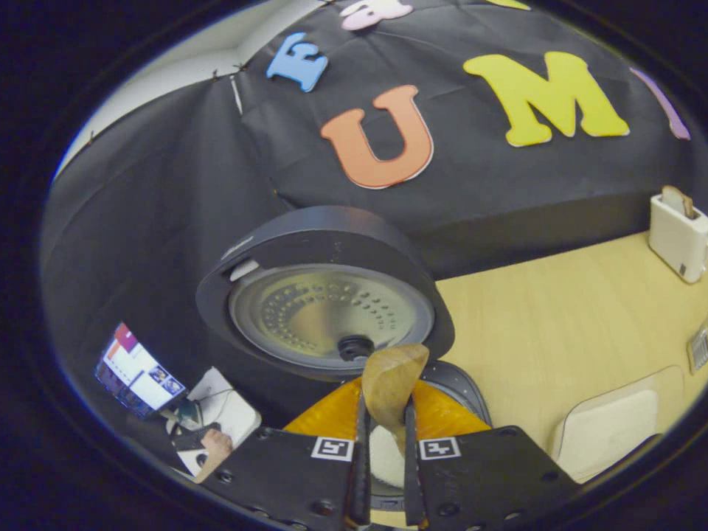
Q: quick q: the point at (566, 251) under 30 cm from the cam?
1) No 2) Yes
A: 1) No
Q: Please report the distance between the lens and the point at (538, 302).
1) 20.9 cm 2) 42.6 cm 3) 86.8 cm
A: 2) 42.6 cm
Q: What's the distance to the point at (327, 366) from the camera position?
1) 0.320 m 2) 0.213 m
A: 2) 0.213 m
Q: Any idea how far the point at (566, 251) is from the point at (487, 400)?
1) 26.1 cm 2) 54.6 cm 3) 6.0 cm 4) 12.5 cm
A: 2) 54.6 cm
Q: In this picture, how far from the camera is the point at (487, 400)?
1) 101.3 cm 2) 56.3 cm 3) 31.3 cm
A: 3) 31.3 cm
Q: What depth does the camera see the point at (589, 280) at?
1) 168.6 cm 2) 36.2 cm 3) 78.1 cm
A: 2) 36.2 cm
